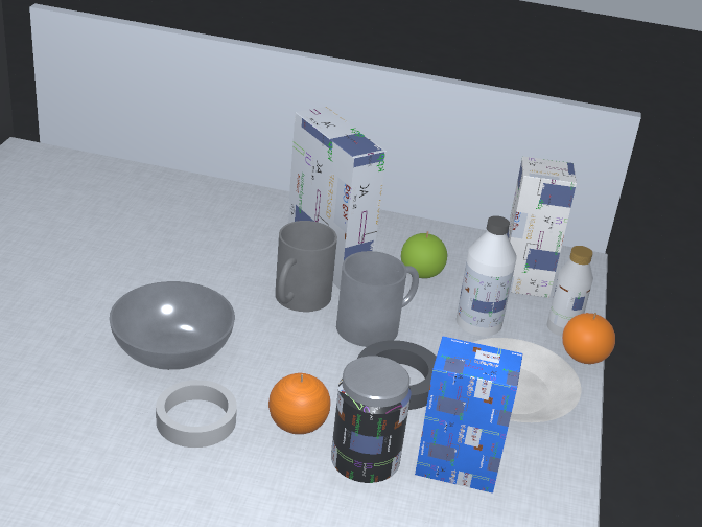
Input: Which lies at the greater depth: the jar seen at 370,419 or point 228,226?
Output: Point 228,226.
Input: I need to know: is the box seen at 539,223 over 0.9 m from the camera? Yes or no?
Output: Yes.
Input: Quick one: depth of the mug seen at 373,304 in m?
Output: ~1.39 m.
